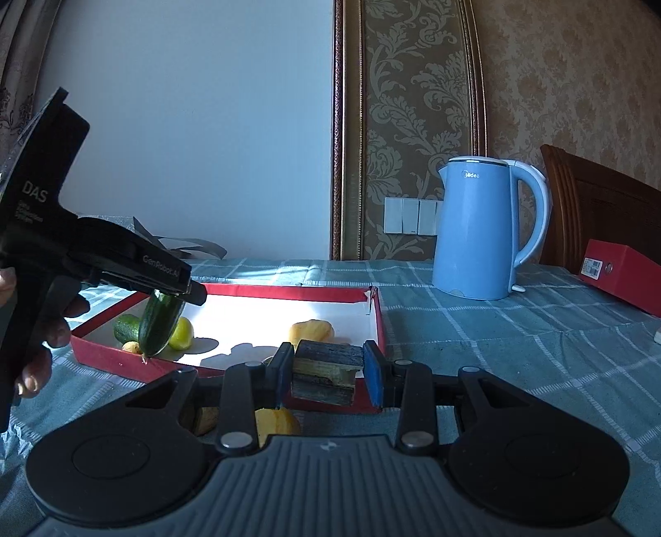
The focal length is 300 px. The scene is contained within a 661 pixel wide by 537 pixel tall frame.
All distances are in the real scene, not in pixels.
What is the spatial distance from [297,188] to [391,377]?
729 millimetres

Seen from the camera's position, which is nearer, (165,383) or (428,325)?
(165,383)

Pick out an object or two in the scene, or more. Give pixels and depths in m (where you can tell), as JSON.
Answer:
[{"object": "red box", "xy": [624, 273]}, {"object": "round green fruit", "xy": [181, 333]}, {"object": "yellow lumpy fruit", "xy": [311, 331], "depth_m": 0.297}, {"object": "whole green cucumber", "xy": [126, 326], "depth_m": 0.266}, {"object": "light blue electric kettle", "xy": [479, 231], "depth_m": 0.453}]

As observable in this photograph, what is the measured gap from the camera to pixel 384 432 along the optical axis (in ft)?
0.650

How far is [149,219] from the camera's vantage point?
32.25 inches

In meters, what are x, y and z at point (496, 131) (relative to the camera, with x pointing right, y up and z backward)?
(0.492, 0.418, -0.735)

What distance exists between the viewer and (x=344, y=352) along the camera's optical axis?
0.130m

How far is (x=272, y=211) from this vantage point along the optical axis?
2.598 feet

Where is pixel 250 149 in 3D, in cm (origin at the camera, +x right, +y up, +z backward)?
(-20.5, 33.4, -76.0)

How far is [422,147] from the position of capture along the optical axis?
27.88 inches

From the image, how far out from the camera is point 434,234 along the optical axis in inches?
29.65

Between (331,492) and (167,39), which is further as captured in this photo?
(167,39)

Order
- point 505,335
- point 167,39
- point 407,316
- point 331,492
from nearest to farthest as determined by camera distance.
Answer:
1. point 331,492
2. point 505,335
3. point 407,316
4. point 167,39

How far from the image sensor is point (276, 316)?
0.370m

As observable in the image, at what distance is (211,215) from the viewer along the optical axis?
80.6 cm

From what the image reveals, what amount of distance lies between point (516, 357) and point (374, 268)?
38.3 cm

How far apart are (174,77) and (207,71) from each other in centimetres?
11.5

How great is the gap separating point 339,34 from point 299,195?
1.492ft
